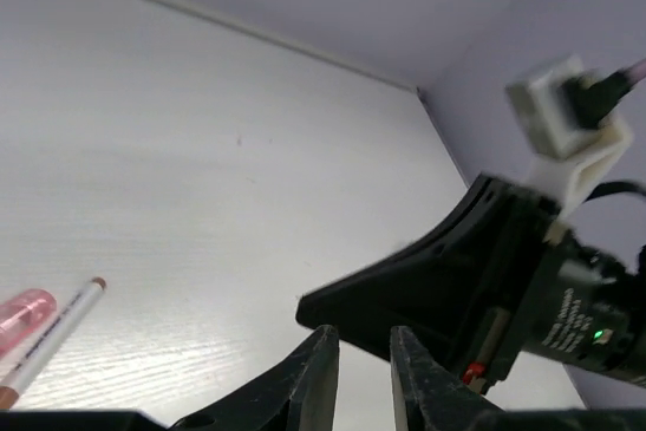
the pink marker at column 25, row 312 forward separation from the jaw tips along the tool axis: 0.086 m
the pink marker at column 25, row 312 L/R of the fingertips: left
